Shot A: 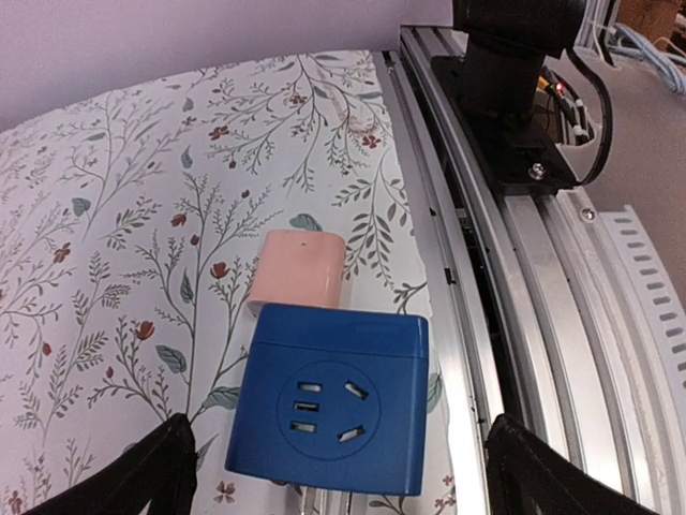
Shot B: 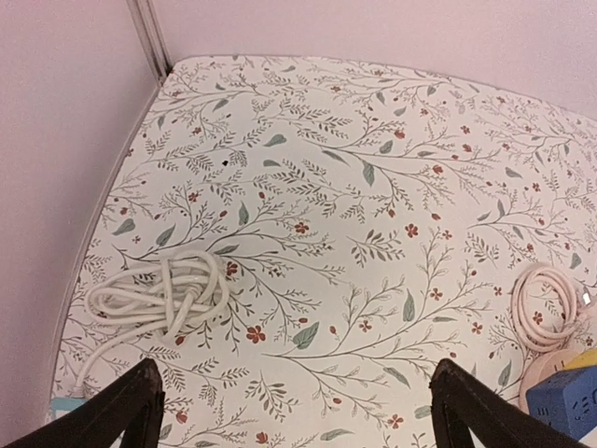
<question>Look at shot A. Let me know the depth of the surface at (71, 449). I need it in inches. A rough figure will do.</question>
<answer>6 inches</answer>
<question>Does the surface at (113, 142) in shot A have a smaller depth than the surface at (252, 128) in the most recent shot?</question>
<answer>Yes</answer>
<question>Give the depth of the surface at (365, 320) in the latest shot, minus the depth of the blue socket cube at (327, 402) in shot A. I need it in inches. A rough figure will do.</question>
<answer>8 inches</answer>
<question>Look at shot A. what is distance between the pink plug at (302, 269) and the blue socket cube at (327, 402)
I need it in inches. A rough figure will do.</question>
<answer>3 inches</answer>
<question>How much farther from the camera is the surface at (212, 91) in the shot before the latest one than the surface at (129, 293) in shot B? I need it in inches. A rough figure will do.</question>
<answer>2 inches</answer>
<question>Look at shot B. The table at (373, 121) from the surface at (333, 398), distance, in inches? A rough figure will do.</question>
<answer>14 inches</answer>
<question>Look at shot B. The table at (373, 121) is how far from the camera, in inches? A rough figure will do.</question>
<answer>17 inches</answer>
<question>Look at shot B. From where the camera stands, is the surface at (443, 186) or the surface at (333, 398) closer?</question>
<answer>The surface at (333, 398)</answer>
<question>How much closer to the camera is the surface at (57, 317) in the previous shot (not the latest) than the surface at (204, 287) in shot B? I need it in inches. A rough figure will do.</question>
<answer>4 inches</answer>
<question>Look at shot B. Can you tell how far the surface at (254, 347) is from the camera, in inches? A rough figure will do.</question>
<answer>12 inches</answer>
